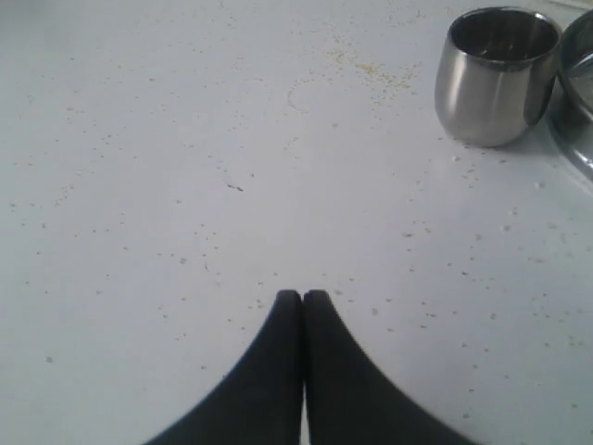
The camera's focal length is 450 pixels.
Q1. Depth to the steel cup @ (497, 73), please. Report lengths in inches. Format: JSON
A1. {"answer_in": 11.0}

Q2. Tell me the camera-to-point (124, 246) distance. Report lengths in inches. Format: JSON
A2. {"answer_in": 12.4}

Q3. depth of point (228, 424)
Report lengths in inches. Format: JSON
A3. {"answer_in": 2.5}

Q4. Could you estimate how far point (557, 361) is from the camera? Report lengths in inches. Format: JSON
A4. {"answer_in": 9.1}

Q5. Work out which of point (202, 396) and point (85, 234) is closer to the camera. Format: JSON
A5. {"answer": "point (202, 396)"}

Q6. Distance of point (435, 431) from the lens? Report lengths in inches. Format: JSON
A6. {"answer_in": 2.4}

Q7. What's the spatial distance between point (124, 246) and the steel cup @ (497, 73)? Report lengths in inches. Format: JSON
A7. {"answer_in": 10.4}

